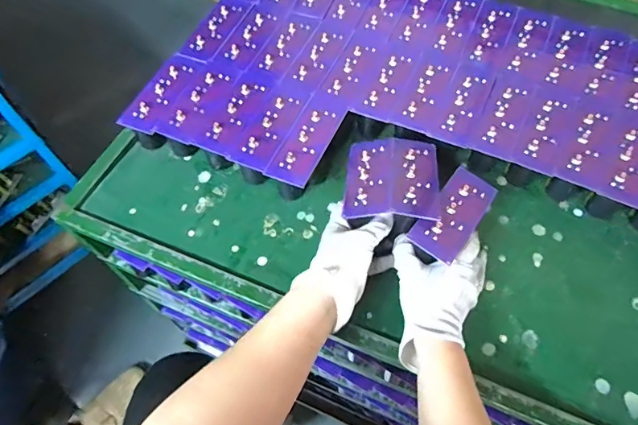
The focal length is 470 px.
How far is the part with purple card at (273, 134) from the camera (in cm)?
62.5
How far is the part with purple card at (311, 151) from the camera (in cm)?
61.2
